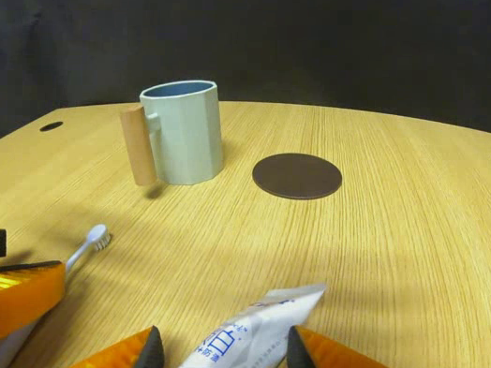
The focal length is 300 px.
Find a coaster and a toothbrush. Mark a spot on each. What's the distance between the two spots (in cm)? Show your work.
Coaster: pixel (294, 175), depth ~ 29.5 cm
Toothbrush: pixel (7, 345), depth ~ 13.2 cm
Offset across the image ~ 24.8 cm
Depth offset = 29.5 - 13.2 = 16.3 cm
Total distance = sqrt(offset across the image**2 + depth offset**2) = sqrt(24.8**2 + 16.3**2) = 29.7 cm
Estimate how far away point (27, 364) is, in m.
0.138
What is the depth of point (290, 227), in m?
0.234
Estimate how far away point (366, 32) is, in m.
0.350
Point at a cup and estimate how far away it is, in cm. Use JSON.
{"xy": [173, 124], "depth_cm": 26.2}
